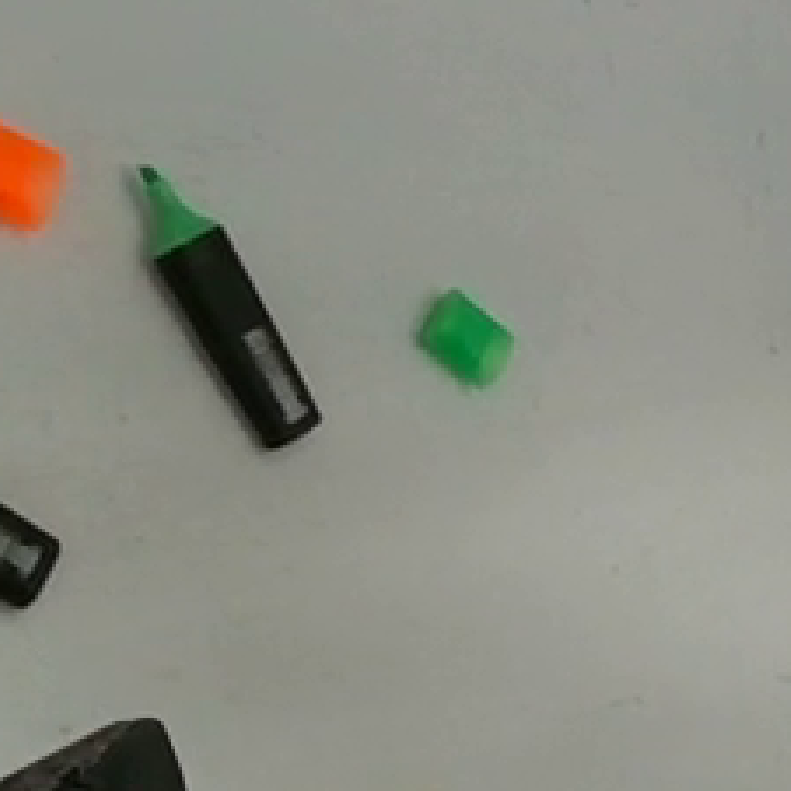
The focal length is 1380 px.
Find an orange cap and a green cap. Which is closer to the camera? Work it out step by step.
Orange cap: at (1, 169), depth: about 40.5 cm
Green cap: at (460, 334), depth: about 52.3 cm
Depths: 40.5 < 52.3
Closer: orange cap
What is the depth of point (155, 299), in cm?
44.8
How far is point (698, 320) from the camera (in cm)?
64.2
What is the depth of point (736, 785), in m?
0.62
